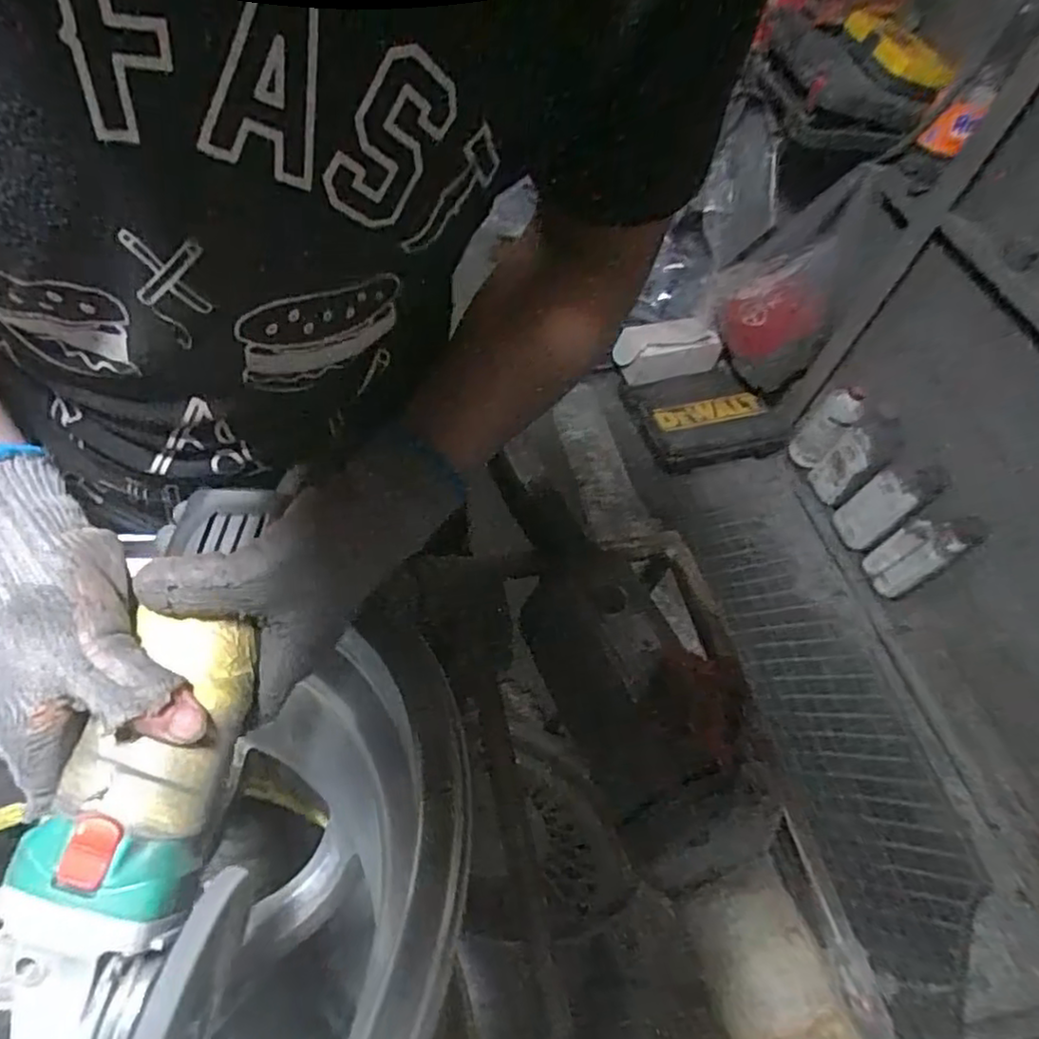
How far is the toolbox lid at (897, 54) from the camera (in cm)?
113.8
